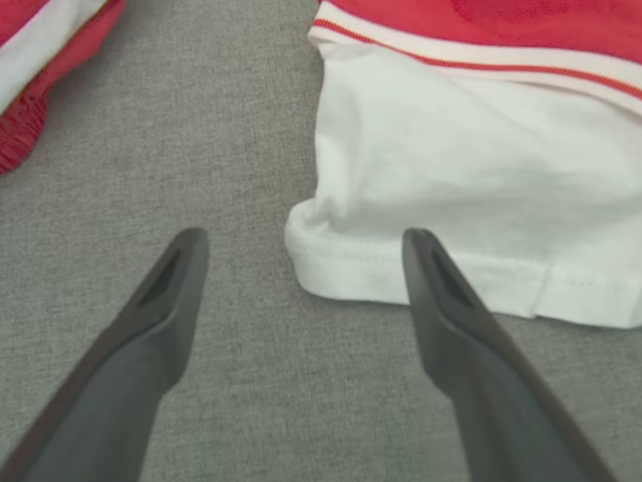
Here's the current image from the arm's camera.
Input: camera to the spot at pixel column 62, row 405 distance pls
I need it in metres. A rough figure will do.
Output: Depth: 0.06 metres.
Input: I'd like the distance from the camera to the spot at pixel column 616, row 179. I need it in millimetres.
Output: Roughly 148 millimetres.
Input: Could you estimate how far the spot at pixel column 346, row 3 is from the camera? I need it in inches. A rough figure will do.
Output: I'd say 7 inches.
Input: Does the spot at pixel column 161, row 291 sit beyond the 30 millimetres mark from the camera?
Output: Yes
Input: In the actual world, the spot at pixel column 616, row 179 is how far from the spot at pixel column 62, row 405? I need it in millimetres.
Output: They're about 154 millimetres apart.
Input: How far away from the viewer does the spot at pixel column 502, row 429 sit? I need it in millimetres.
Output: Somewhere near 68 millimetres.
